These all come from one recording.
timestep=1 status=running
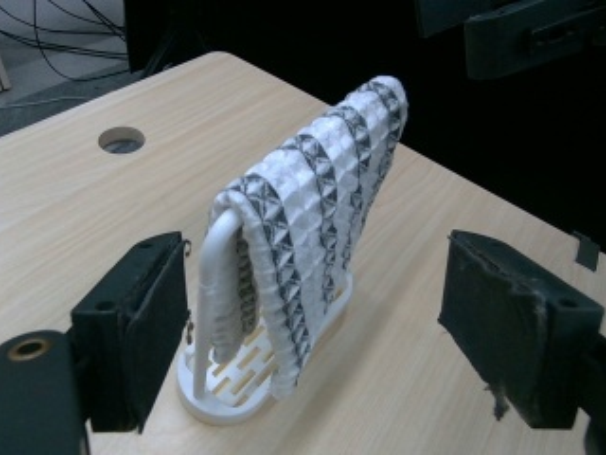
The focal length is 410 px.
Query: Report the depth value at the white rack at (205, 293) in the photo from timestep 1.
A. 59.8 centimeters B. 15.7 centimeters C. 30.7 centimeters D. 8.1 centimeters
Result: B.
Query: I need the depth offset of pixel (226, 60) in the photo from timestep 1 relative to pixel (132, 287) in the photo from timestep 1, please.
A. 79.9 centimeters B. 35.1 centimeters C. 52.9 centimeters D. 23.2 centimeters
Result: C.
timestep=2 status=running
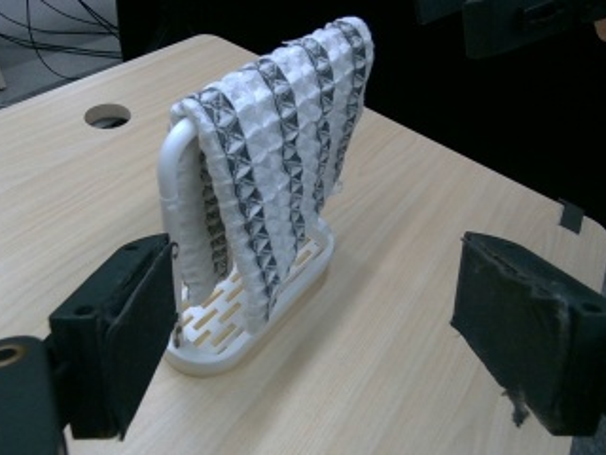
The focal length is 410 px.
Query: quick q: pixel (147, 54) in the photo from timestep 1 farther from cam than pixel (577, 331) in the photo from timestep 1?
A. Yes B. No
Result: A.
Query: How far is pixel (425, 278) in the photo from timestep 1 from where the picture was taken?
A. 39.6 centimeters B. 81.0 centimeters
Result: A.
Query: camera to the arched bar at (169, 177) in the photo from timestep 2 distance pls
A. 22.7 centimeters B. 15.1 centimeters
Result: B.
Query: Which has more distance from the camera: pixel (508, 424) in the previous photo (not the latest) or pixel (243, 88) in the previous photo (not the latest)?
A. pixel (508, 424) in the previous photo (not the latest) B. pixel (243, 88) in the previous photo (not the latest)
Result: B.
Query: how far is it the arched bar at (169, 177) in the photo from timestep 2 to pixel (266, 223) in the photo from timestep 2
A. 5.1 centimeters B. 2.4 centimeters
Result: A.
